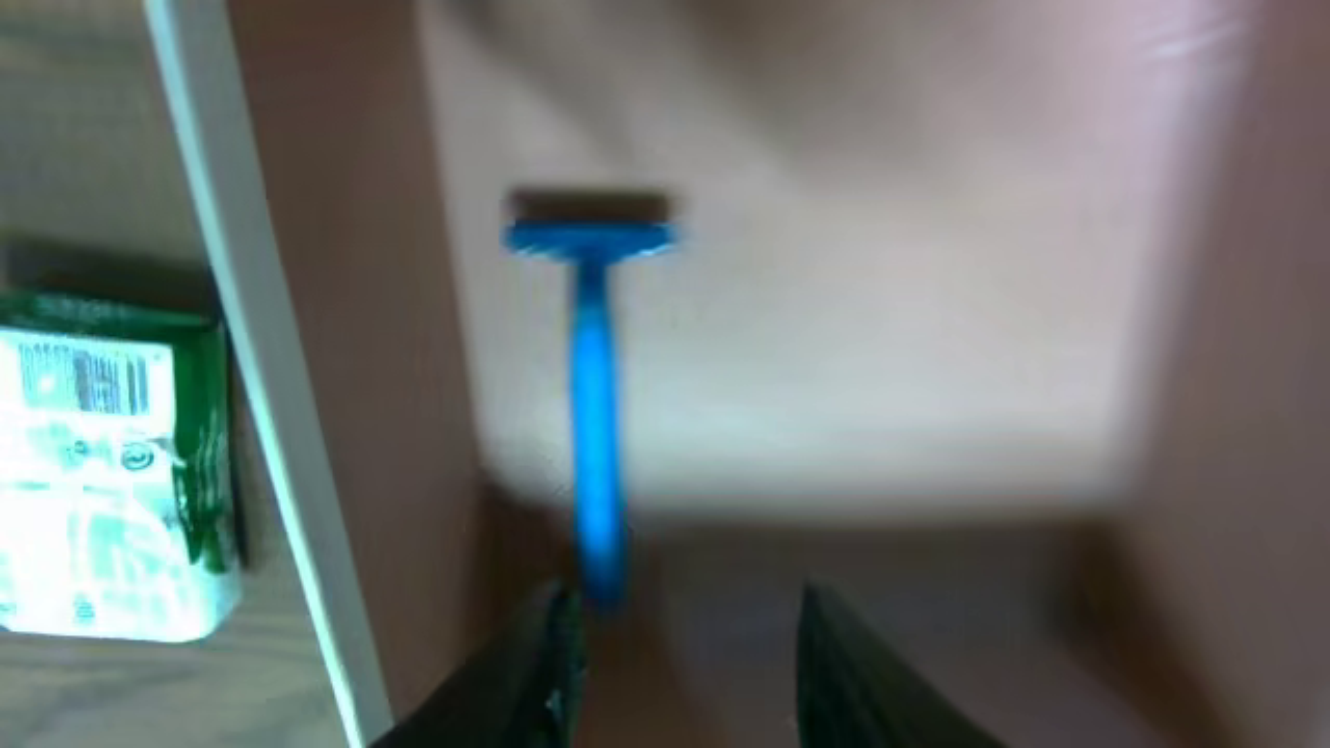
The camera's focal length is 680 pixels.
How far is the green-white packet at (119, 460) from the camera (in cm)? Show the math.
Real size ≈ 8.7 cm
Opposite edges: (119, 304), (119, 636)
Size in pixels = 636 − 304 = 332 px
Depth = focal length × real size ÷ size in pixels = 680 × 8.7 ÷ 332 = 17.8 cm
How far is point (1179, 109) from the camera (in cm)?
16.3
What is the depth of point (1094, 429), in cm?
19.6
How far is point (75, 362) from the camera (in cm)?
14.9
